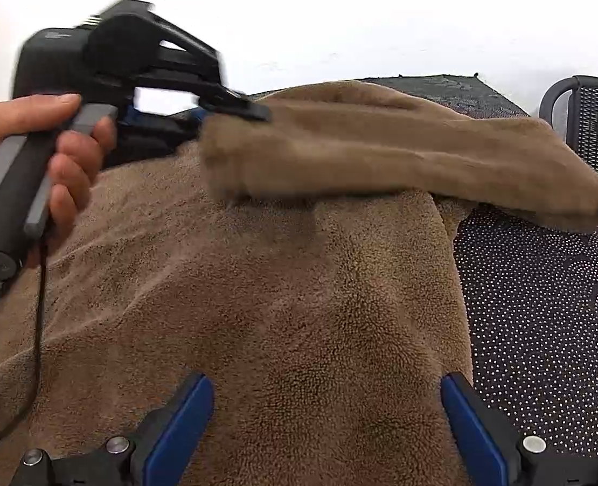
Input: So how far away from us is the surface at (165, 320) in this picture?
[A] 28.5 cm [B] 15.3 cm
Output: B
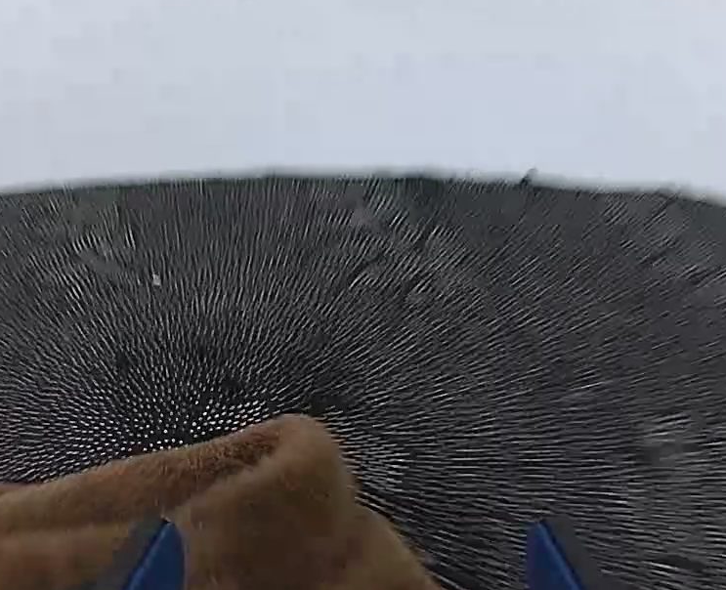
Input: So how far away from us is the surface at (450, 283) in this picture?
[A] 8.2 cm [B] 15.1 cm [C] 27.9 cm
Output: C
